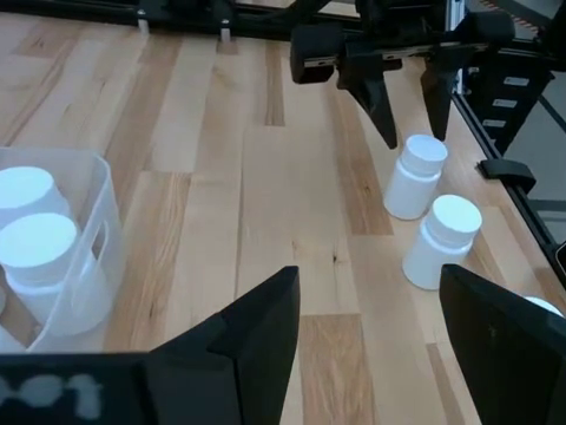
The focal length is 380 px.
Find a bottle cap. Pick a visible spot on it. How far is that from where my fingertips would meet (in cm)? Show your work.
Where the fingertips would meet: pixel (375, 283), depth ≈ 11.0 cm
Bottle cap: pixel (425, 151), depth ≈ 31.2 cm
Forward = object depth - fingertip depth = 31.2 - 11.0 = 20.2 cm
Right of the fingertips ≈ 5.9 cm
Down from the fingertips ≈ -7.2 cm
Total distance = √(forward² + right² + down²) = √(20.2² + 5.9² + (-7.2)²) = 22.2 cm
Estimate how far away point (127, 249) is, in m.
0.283
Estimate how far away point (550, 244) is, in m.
0.355
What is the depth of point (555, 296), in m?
0.319
